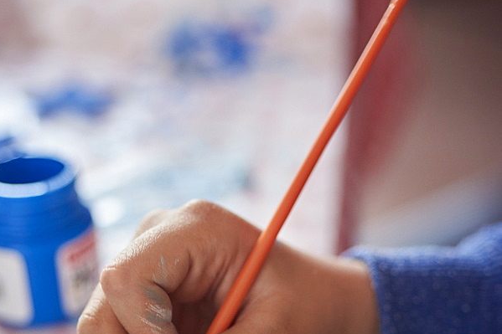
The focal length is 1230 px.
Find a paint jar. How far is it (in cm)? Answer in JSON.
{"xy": [34, 241], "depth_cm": 40.8}
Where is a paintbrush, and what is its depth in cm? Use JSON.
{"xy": [266, 245], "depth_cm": 36.6}
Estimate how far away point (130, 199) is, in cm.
50.4
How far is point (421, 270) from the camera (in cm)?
40.2
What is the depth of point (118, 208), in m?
0.498
